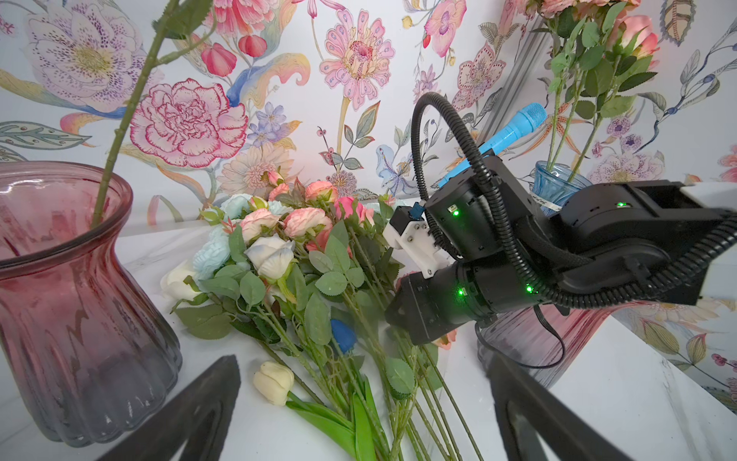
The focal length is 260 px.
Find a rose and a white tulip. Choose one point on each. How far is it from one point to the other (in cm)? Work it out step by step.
Rose: pixel (270, 253), depth ≈ 33.1 cm
White tulip: pixel (175, 289), depth ≈ 32.4 cm
Gap in the image plane ≈ 12.4 cm
Depth gap = 33.1 − 32.4 = 0.7 cm
Distance = √(gap in the image plane² + depth gap²) = √(12.4² + 0.7²) = 12.4 cm
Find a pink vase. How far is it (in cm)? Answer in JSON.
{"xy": [90, 344], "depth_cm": 18.3}
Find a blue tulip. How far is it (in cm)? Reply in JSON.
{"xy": [344, 335], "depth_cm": 33.3}
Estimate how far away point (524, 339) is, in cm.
33.3
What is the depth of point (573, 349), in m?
0.306
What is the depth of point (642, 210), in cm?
16.9
